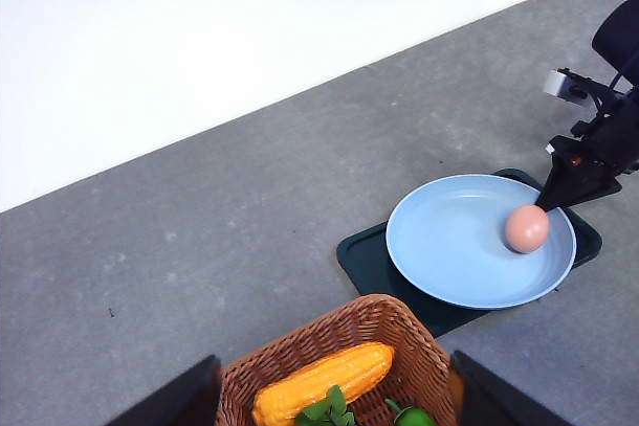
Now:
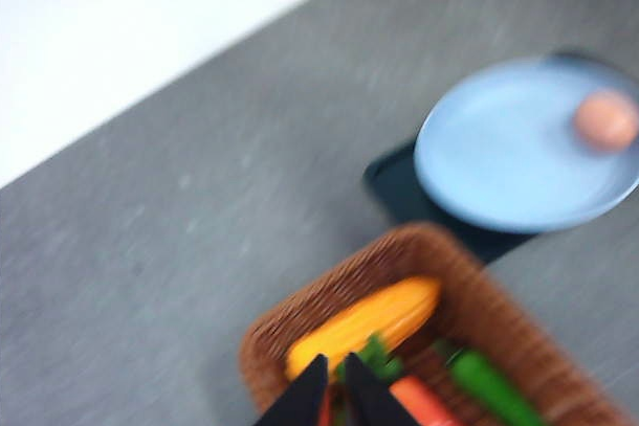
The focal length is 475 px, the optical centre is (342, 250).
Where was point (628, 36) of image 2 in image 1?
hidden
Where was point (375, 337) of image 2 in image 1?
[334, 391]
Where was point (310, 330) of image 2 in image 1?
[276, 380]
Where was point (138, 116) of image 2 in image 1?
[133, 171]
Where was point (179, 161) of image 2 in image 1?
[167, 216]
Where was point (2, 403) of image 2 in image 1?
out of view
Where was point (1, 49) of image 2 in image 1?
[19, 96]
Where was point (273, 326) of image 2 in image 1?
[243, 372]
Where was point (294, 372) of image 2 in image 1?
[256, 419]
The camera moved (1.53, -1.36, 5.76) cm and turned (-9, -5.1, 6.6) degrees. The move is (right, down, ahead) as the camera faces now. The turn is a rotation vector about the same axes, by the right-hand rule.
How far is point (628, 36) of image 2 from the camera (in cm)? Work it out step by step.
Match in image 1: hidden, so can't triangulate
Depth by eye ≈ 52.5 cm
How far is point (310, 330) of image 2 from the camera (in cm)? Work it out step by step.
Match in image 1: (276, 380)
Lens distortion: small
Without the rotation = (276, 380) rotated by (9, 5.1, -6.6) degrees = (331, 306)
Parallax in y = 306 - 330 = -24 px
Pixels from centre = 306 - 250 = 56 px
Depth = (focal length × move down - pixels from centre × move ahead) / parallax = (475 × (-1.36) - 56 × 5.76) / (-24) = (-646 - 322.56) / (-24) = -968.56 / (-24) = 40.4 cm
